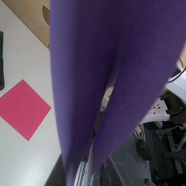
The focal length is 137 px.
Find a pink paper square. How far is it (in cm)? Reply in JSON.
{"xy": [21, 110], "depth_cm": 44.0}
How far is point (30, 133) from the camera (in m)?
0.428
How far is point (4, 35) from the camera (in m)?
0.535
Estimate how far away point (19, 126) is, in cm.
41.4
